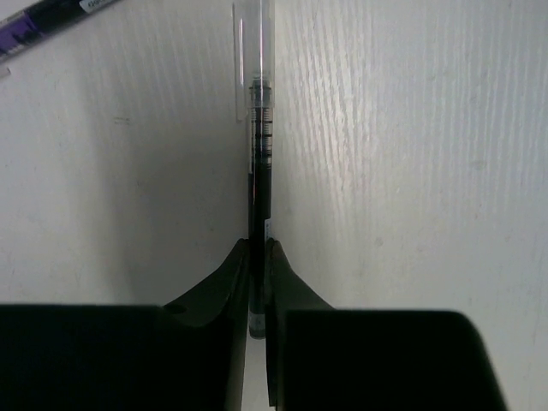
From the viewpoint of this photo, the spot at (533, 354) is 0.17 m away.
Between the spot at (83, 229) and the spot at (533, 354), the distance is 0.23 m.
Taking depth into account, the spot at (440, 53) and the spot at (365, 93) are 0.03 m apart.
Measured point to point, the spot at (110, 196) and the spot at (282, 213) are 0.07 m apart.
